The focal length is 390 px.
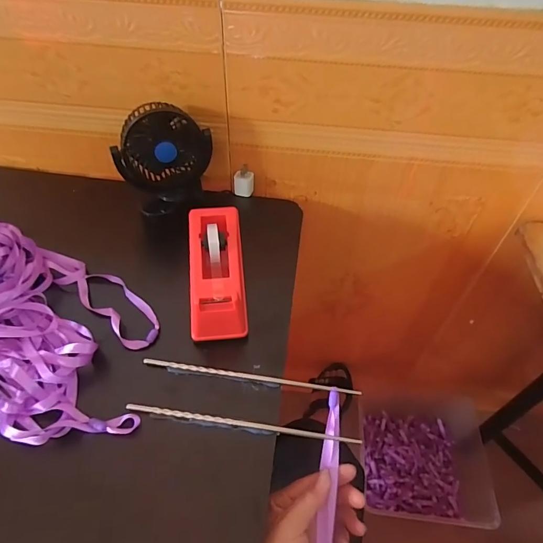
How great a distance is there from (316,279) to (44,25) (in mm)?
570

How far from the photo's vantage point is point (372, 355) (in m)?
0.969

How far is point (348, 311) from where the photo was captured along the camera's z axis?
0.864 m

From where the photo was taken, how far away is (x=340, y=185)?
0.608m

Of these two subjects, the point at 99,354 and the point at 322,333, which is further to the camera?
the point at 322,333

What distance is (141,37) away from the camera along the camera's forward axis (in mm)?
477

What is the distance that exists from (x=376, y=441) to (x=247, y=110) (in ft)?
3.039

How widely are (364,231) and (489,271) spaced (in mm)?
254

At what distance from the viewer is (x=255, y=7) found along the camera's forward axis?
44.0 centimetres

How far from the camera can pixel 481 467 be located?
3.026 feet

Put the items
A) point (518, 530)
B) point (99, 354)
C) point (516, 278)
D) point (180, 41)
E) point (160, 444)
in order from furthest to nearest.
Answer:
point (518, 530) > point (516, 278) > point (180, 41) > point (99, 354) > point (160, 444)

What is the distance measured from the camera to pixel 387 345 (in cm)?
93.9

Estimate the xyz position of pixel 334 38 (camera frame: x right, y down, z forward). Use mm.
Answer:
(73, -270, 453)

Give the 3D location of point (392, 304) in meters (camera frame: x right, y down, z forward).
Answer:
(0.253, 0.070, 0.820)

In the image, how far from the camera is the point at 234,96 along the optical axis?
518 millimetres

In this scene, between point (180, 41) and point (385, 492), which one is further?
point (385, 492)

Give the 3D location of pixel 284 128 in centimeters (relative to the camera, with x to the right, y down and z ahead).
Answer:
(1.8, -20.0, 54.6)

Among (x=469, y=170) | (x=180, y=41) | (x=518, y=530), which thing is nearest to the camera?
(x=180, y=41)

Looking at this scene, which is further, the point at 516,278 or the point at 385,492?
the point at 385,492

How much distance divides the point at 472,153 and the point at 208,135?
14.61 inches

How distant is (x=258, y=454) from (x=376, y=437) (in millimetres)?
831

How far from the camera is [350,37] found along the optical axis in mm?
452

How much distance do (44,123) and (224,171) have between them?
279 mm
